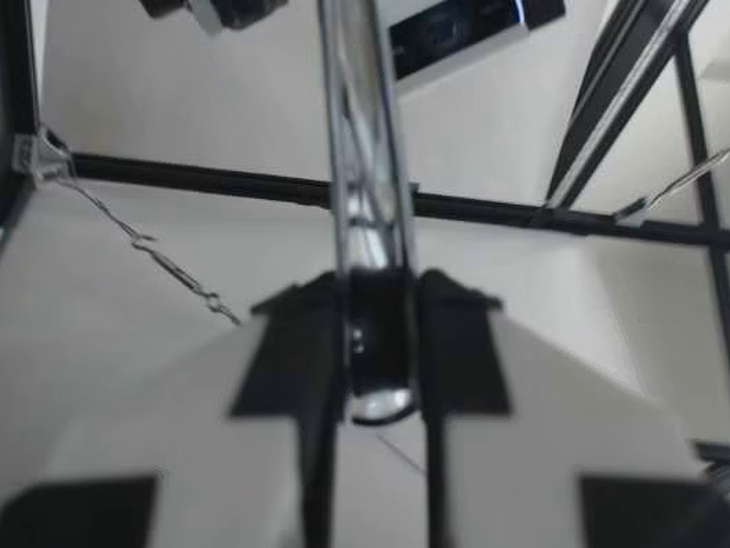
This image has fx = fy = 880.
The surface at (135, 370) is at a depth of 0.718 meters.
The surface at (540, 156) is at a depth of 0.953 meters.
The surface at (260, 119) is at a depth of 0.916 meters.
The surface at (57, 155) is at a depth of 0.857 meters.
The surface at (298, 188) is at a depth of 0.908 meters.
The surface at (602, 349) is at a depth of 0.840 meters.
